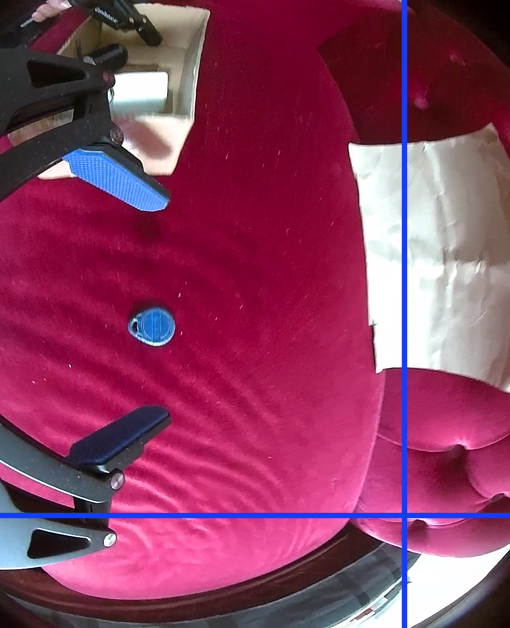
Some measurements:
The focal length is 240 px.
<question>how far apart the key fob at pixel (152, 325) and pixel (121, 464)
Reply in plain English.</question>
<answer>Straight-line distance, the key fob at pixel (152, 325) to pixel (121, 464): 105 millimetres.</answer>
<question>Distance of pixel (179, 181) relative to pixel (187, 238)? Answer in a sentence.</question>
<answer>The actual distance between pixel (187, 238) and pixel (179, 181) is close to 48 millimetres.</answer>
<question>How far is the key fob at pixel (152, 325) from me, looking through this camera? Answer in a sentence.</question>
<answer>The depth at the key fob at pixel (152, 325) is 160 millimetres.</answer>
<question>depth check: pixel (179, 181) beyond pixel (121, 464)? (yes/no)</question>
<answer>yes</answer>
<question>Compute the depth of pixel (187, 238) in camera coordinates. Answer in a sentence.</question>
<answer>Pixel (187, 238) appears at a camera distance of 172 millimetres.</answer>
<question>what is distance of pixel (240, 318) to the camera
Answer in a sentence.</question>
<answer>The distance between the lens and pixel (240, 318) is 190 millimetres.</answer>
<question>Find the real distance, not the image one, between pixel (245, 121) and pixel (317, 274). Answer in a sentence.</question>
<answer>From pixel (245, 121) to pixel (317, 274) it is 172 millimetres.</answer>
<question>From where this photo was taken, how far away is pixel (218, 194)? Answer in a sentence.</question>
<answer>Measured from the camera, pixel (218, 194) is 179 millimetres away.</answer>
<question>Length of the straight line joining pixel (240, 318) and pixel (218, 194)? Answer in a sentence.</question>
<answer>Going straight from pixel (240, 318) to pixel (218, 194) covers 103 millimetres.</answer>
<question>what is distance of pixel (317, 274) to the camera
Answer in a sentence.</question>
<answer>From the look of it, pixel (317, 274) is 221 millimetres from the camera.</answer>
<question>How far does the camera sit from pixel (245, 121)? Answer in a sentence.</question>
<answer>The camera is separated from pixel (245, 121) by 185 millimetres.</answer>
